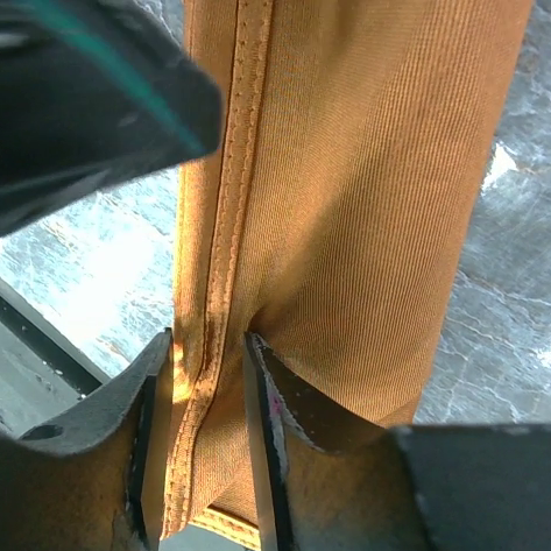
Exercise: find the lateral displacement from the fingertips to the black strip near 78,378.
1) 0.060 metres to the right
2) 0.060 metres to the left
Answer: 2
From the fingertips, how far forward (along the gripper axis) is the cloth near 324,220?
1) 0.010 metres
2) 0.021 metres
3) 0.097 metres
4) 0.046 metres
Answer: 1
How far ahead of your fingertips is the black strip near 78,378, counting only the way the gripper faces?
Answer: 0.021 metres.
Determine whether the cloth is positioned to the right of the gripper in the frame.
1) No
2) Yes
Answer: 2
